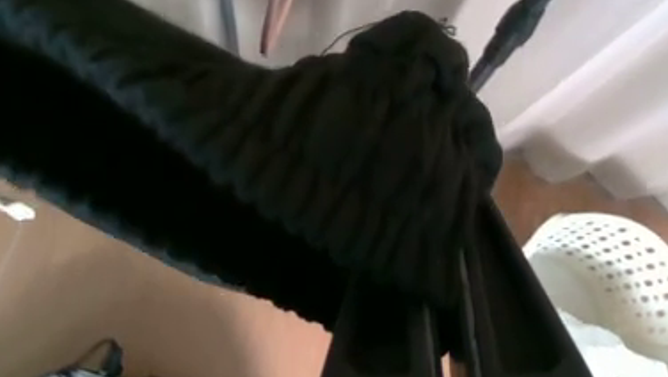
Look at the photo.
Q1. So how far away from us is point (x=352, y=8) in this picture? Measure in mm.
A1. 952 mm

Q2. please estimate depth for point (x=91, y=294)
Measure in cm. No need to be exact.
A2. 120 cm

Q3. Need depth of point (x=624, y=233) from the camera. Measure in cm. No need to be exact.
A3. 108 cm

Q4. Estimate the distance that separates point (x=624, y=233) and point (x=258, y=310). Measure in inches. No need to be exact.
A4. 30 in

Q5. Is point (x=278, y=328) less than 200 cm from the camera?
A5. yes

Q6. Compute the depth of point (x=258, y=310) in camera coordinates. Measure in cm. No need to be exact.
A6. 124 cm

